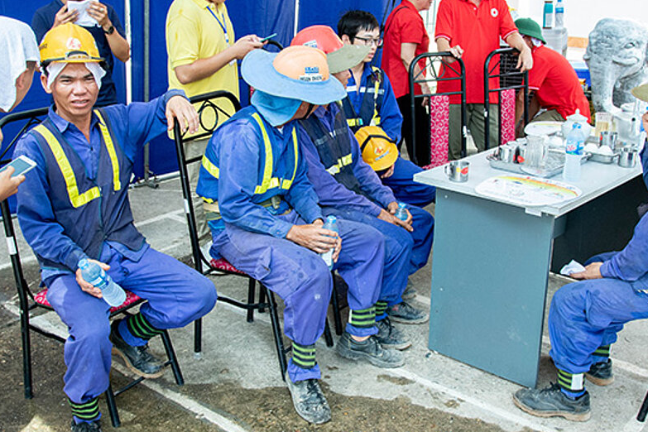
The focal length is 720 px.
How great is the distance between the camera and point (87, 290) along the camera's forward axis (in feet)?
8.92

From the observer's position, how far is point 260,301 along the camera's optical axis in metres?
3.82

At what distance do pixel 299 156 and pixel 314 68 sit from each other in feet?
1.44

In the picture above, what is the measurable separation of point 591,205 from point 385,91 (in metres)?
1.39

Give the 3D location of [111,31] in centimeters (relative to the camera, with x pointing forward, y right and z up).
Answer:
(419, -123, 107)

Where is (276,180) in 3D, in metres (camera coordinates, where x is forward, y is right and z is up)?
(3.24, -0.21, 0.16)

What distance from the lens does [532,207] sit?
2.94m

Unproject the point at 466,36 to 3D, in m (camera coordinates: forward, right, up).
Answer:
(5.48, 1.10, 1.39)

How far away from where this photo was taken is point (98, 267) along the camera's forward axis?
8.88ft

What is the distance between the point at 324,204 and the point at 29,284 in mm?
1820

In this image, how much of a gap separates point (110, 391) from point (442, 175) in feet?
5.66

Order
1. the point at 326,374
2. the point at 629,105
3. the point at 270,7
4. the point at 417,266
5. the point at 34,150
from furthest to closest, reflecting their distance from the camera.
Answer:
the point at 270,7, the point at 629,105, the point at 417,266, the point at 326,374, the point at 34,150

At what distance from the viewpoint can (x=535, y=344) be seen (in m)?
3.14

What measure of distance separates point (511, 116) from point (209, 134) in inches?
101

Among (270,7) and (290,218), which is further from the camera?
(270,7)

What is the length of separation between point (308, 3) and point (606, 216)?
3913 millimetres

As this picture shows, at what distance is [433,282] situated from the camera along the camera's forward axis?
3434 millimetres

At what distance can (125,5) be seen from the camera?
5369 millimetres

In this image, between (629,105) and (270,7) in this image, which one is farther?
(270,7)

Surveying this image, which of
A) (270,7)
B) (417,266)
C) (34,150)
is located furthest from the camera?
(270,7)

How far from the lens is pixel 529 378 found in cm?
320

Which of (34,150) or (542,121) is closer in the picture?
(34,150)

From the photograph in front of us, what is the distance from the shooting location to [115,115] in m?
3.05
